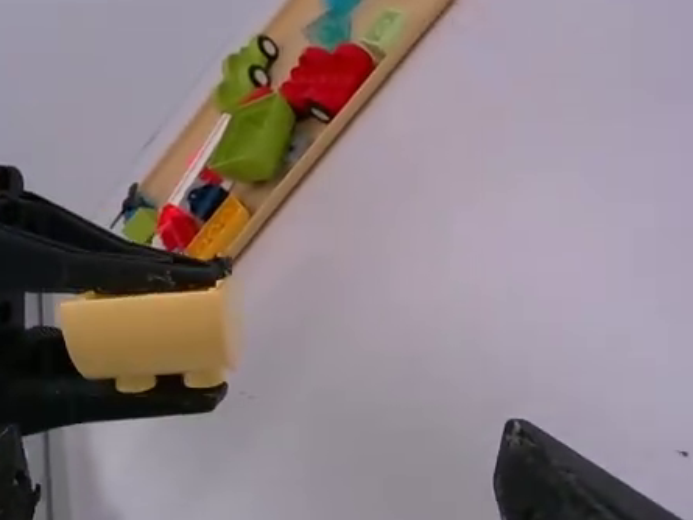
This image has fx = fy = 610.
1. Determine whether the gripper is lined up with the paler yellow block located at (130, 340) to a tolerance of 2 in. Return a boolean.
true
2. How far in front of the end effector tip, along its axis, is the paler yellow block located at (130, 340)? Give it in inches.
1.6 in
